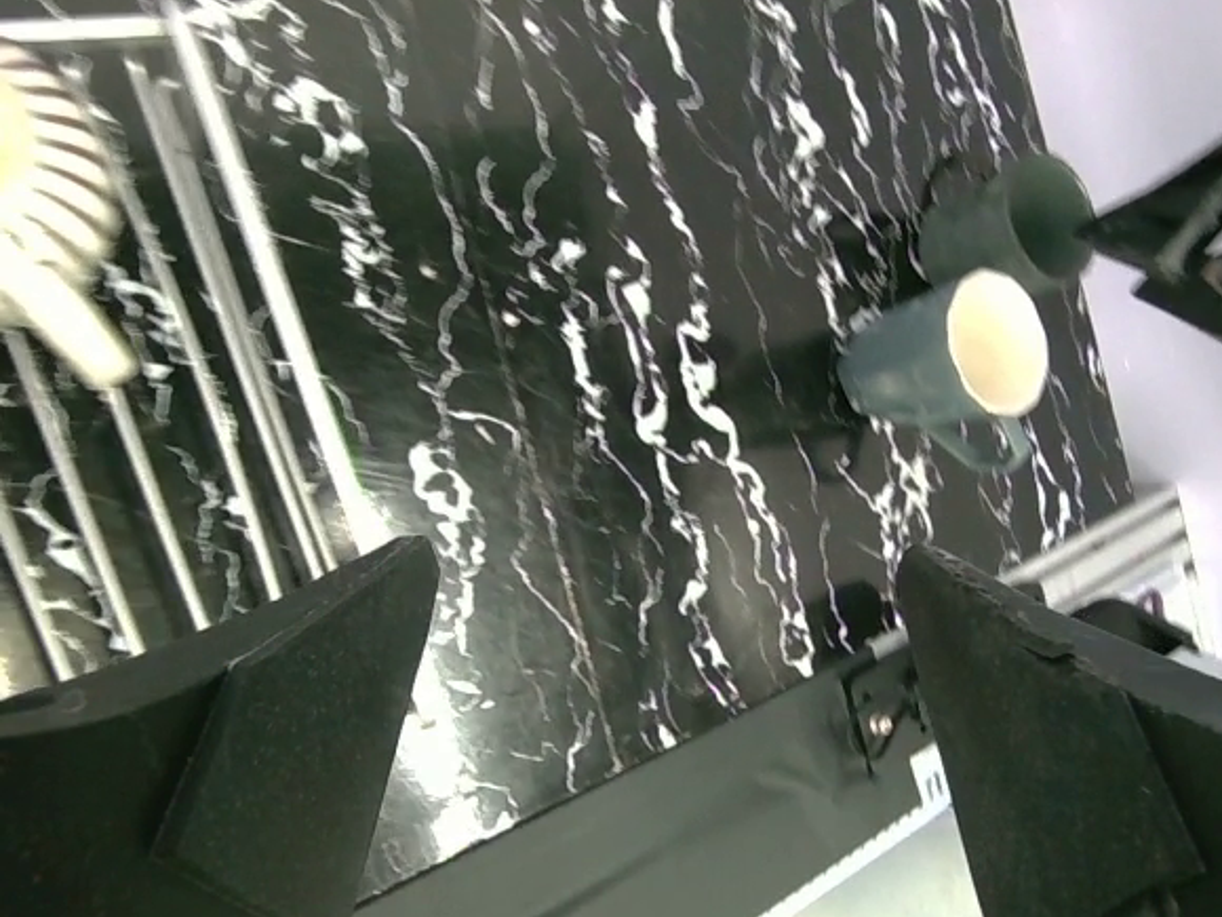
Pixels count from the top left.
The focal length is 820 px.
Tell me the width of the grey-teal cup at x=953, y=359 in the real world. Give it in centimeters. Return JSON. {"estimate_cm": 10.6}
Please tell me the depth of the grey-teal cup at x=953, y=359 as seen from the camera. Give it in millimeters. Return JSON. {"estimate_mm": 451}
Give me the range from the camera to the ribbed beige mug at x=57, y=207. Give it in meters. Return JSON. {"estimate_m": 0.261}
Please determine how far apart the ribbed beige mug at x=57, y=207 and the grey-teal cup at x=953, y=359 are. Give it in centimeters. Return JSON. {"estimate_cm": 40.0}
